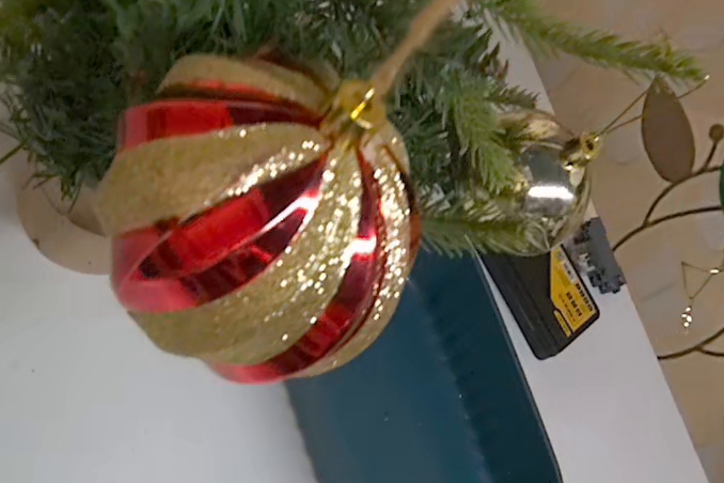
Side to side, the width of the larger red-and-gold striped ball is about 3 inches.
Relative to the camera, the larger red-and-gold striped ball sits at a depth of 6 inches.
